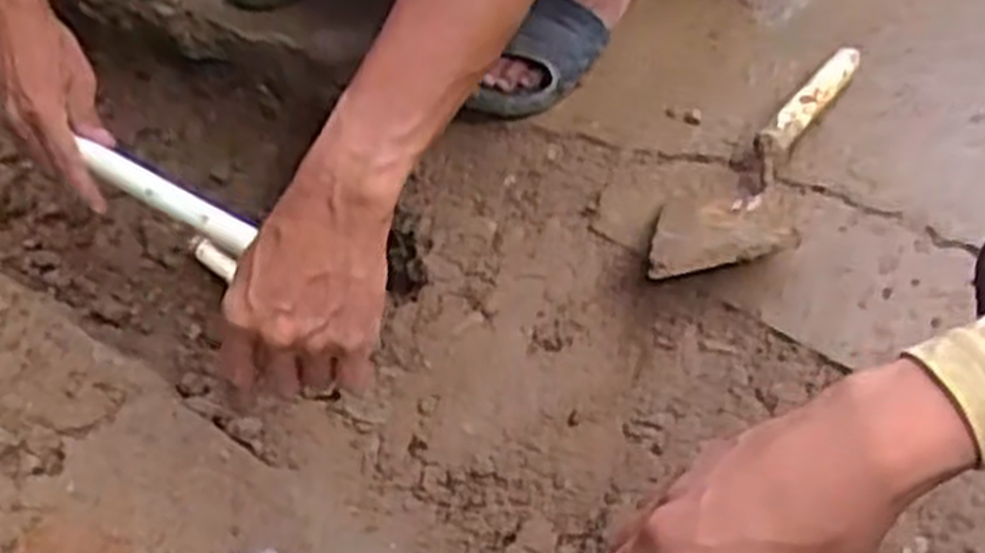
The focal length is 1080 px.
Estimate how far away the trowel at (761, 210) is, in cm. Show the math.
Edge pixels: (646, 258), (859, 66)
Actual size ≈ 23.1 cm
Apparent size = sqrt((859 - 646)^2 + (258 - 66)^2) = 287 px
Depth = focal length * actual size / apparent size = 1080 * 23.1 / 287 = 86.9 cm
